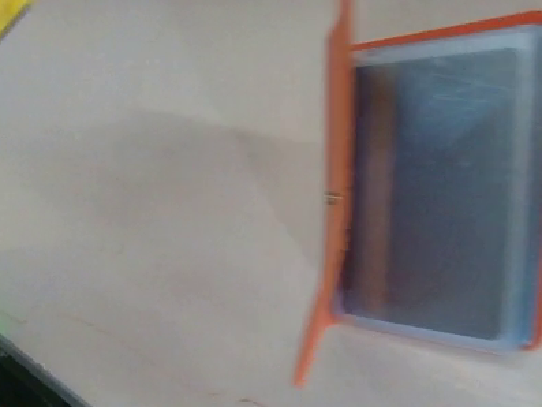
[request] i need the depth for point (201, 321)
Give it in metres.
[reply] I'd estimate 0.258 m.
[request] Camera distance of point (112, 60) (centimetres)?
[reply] Approximately 28.4 cm.
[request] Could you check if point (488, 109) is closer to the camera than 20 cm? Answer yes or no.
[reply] yes
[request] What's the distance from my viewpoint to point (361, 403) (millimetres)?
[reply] I'd say 207 mm.
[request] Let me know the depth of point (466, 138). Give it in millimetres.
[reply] I'd say 173 mm.
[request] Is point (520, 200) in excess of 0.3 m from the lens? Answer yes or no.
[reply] no
